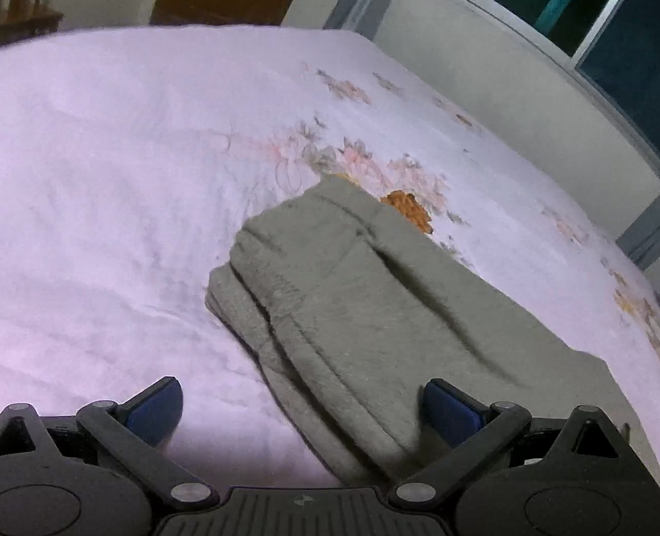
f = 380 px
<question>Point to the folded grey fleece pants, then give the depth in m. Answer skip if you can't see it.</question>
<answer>(355, 305), 0.169 metres</answer>
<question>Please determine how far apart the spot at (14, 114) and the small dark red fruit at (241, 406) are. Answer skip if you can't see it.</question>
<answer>skip</answer>
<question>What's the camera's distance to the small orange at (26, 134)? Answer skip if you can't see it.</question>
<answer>skip</answer>
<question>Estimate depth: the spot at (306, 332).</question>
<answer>0.148 metres</answer>
